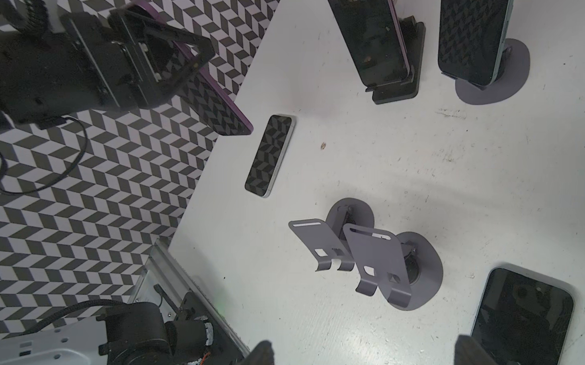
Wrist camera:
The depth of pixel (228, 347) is 44.0 cm.
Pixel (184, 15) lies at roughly 64.5 cm from the camera.
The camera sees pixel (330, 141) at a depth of 43.9 cm.
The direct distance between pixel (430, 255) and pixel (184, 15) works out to 65.6 cm.
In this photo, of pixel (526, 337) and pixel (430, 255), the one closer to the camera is pixel (526, 337).
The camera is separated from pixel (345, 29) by 33.4 cm.
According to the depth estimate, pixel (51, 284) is 64.2 cm from the camera.
